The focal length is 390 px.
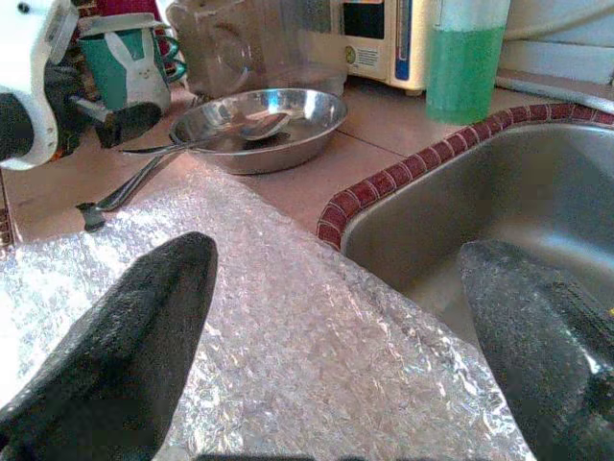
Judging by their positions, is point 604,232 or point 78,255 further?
point 604,232

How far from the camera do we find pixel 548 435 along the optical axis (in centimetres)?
6.9

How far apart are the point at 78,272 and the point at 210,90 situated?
309 millimetres

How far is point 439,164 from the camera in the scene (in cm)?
33.4

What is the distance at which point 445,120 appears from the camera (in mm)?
371

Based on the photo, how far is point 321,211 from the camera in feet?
0.90

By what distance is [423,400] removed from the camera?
0.440 ft

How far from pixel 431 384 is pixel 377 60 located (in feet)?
1.21

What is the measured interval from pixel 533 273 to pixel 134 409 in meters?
0.08

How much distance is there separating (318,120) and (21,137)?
0.24 metres

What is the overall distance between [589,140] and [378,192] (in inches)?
9.13

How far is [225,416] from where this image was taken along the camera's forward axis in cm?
14.0

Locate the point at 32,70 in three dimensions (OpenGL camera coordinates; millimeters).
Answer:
(-161, 92, -226)

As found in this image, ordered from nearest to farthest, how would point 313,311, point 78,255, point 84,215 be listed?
1. point 313,311
2. point 78,255
3. point 84,215

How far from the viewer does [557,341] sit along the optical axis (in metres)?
0.07

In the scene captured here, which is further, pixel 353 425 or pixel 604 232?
pixel 604 232

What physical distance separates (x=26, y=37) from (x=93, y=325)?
0.24 m

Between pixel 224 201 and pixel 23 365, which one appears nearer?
pixel 23 365

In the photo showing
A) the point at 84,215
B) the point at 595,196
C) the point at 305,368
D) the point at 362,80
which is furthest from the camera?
the point at 362,80

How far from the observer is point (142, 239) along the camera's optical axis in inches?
9.40

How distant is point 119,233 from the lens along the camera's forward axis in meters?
0.25

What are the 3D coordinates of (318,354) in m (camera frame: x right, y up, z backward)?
(0.005, -0.052, -0.156)

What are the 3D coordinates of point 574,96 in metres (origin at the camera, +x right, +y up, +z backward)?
(0.268, 0.129, -0.380)
